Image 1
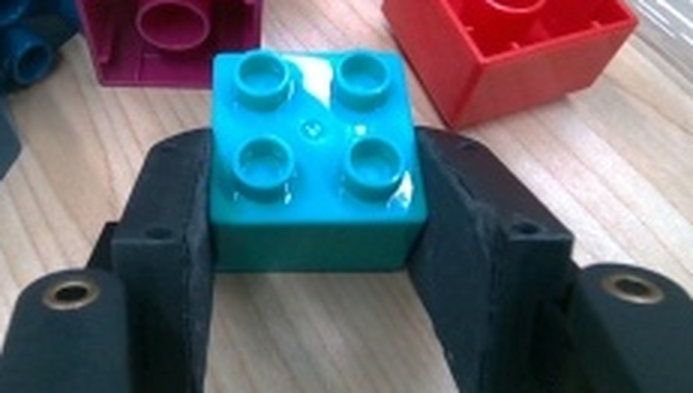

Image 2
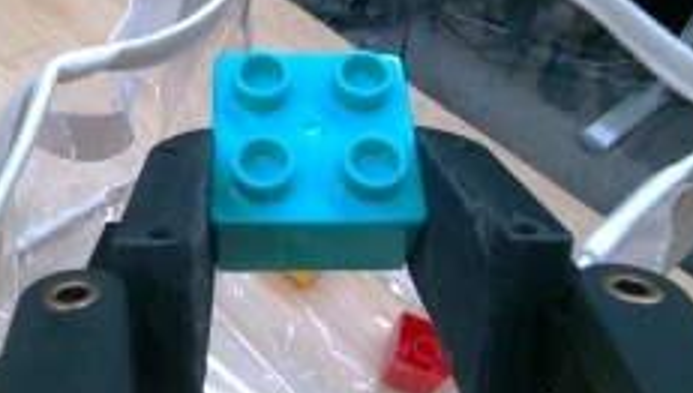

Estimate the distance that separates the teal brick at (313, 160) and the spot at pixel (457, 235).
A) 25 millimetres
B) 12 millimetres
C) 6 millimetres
A

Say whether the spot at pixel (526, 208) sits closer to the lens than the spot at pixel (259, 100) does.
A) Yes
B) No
A

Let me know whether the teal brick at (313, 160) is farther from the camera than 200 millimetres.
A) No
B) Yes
A

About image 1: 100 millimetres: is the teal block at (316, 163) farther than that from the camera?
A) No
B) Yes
A

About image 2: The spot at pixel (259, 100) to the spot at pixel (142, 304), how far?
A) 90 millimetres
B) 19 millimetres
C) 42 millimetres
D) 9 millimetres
C

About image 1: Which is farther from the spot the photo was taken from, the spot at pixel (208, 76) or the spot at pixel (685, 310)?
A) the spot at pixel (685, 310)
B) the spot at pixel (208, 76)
B

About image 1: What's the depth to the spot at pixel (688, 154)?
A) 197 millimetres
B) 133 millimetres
B

